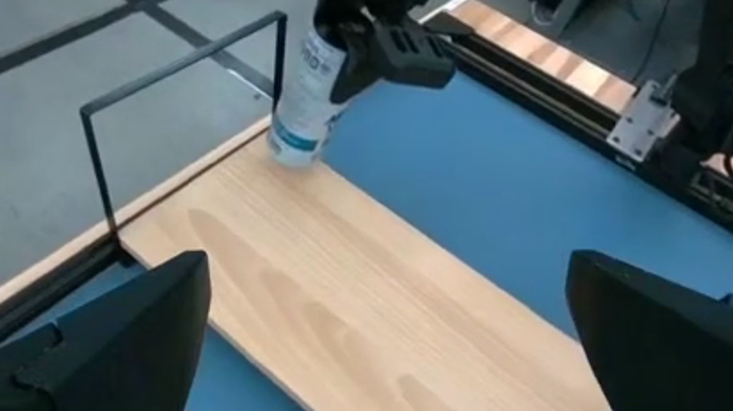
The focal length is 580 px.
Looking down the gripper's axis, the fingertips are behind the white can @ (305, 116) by 40.7 cm.
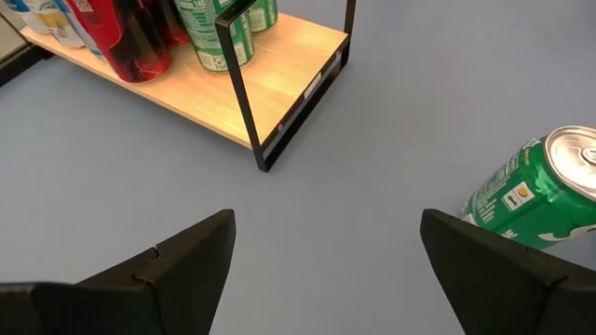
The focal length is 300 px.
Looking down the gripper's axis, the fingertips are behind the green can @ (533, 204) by 7.8 cm.
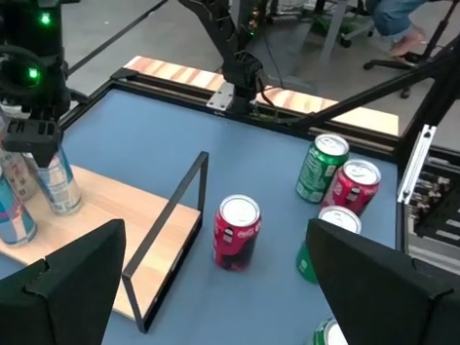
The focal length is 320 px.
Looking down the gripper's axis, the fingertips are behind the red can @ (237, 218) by 28.9 cm.
